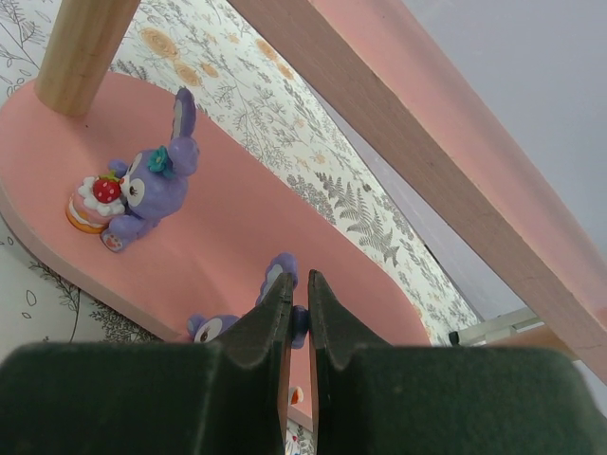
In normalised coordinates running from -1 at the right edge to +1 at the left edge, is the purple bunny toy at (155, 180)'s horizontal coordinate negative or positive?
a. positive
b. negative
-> a
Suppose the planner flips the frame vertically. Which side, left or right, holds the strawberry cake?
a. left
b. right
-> a
